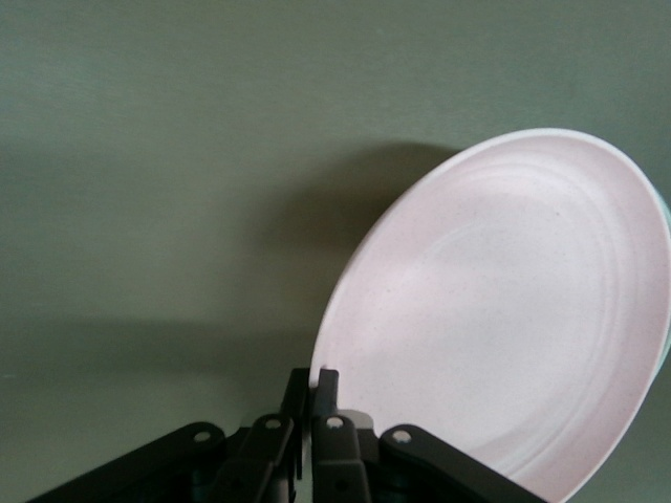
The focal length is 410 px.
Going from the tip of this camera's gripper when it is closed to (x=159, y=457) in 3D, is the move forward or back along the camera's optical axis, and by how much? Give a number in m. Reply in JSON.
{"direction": "back", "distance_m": 0.062}

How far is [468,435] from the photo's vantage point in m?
0.216

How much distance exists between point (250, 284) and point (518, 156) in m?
0.133

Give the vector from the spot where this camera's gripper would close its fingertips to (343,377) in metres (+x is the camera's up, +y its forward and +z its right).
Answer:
(0.009, 0.013, 0.012)

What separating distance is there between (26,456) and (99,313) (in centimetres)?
8.0

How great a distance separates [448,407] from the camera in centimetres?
20.9

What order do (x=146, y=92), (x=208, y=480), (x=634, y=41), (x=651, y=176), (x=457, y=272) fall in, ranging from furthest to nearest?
1. (x=651, y=176)
2. (x=634, y=41)
3. (x=457, y=272)
4. (x=146, y=92)
5. (x=208, y=480)

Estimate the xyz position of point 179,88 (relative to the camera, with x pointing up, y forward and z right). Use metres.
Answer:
(0.071, 0.171, -0.067)

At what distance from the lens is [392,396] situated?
194mm

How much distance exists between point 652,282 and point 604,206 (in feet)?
0.163

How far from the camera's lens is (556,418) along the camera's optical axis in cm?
22.5

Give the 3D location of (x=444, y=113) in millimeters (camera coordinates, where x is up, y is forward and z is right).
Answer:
(70, 198, 52)

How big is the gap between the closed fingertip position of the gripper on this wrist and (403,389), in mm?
53

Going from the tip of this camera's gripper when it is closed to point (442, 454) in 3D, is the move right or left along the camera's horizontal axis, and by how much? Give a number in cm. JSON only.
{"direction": "right", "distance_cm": 3.7}

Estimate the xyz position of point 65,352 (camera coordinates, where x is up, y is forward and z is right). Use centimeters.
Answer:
(-4.5, 18.6, -12.6)

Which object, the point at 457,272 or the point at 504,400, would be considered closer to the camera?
the point at 457,272

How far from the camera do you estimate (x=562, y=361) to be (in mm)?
220

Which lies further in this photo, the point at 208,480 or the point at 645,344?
the point at 645,344

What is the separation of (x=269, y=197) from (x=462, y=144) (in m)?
0.100

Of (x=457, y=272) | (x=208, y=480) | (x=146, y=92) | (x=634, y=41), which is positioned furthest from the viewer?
(x=634, y=41)

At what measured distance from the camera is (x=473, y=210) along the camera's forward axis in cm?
18.0

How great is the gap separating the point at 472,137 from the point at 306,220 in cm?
9.4

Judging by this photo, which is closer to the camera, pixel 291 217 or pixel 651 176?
pixel 291 217

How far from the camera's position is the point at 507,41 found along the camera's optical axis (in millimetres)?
197

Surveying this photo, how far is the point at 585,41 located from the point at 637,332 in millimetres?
152

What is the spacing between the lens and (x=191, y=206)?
0.183 meters

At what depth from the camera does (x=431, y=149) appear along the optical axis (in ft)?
0.659
